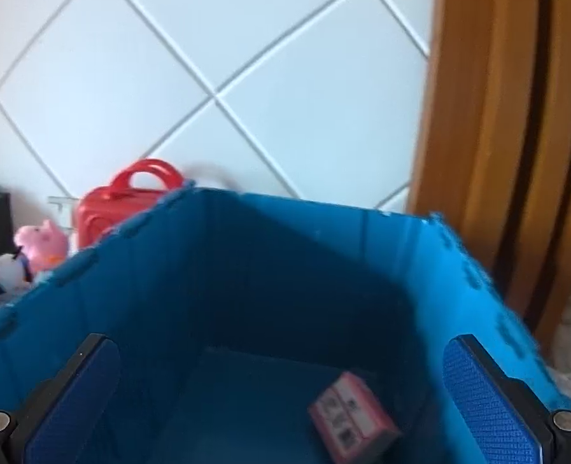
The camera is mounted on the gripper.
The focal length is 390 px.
### Checking: how far is the spot at (235,447) from my camera right now?
Approximately 18.7 in.

### Going by depth from the camera, is the spot at (216,114) the nearer one relative to the spot at (342,405)?
No.

### Measure how far the spot at (422,172) and the spot at (235,447) are from each other.
Approximately 22.9 in.

### Which one is closer up, the spot at (407,31) or the spot at (386,452)?
The spot at (386,452).

